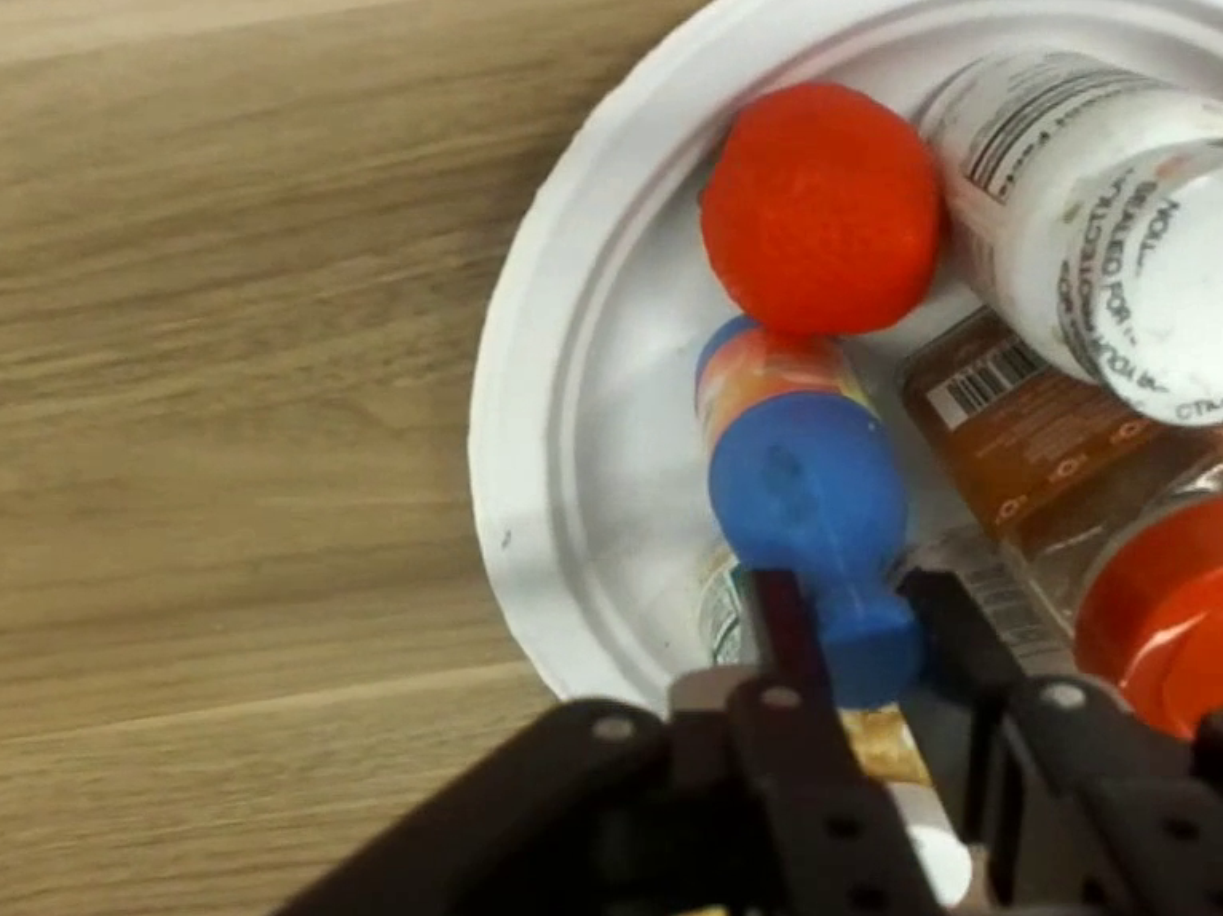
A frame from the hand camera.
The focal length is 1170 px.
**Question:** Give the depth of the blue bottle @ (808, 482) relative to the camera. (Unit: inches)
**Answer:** ~7.1 inches

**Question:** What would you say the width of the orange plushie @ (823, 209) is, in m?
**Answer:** ~0.042 metres

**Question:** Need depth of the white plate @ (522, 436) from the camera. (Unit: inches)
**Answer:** ~9.4 inches

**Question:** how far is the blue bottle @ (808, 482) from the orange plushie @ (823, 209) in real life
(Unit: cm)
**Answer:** ~4.9 centimetres

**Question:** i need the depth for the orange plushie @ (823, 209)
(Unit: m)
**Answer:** ~0.197 metres

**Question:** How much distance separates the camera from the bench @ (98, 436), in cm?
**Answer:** ~25.5 centimetres

